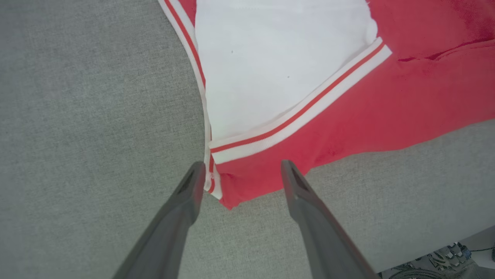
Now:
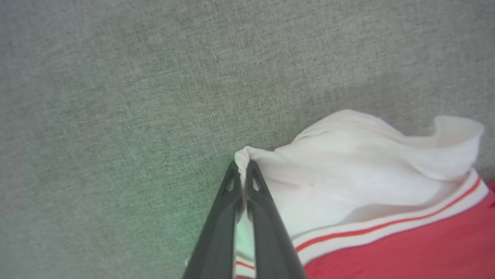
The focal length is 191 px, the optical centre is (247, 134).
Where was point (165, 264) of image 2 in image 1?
[148, 40]
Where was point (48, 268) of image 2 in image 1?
[36, 60]
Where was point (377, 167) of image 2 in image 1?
out of view
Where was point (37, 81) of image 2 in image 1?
out of view
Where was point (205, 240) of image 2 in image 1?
on the gripper
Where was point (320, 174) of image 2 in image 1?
out of view
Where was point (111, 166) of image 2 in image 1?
out of view
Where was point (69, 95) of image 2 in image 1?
out of view
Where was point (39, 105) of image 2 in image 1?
out of view
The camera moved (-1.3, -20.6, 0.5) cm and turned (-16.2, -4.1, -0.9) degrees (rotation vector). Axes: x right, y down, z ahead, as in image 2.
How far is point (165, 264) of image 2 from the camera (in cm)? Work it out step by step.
Same point in image 1: (148, 40)
Lens distortion: small
With the camera's turn undone = (148, 40) rotated by (16.2, 4.1, 0.9) degrees = (148, -37)
Parallax in y = -37 - 264 = -301 px
Pixels from centre = -37 - 134 = -171 px
Depth = (focal length × move down - pixels from centre × move ahead) / parallax = (191 × (-20.6) - (-171) × 0.5) / (-301) = (-3934.6 - (-85.5)) / (-301) = -3849.1 / (-301) = 12.8 cm
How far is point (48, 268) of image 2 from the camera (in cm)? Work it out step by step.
Same point in image 1: (36, 60)
Lens distortion: too large to triangulate
Depth by eye ≈ 13.2 cm
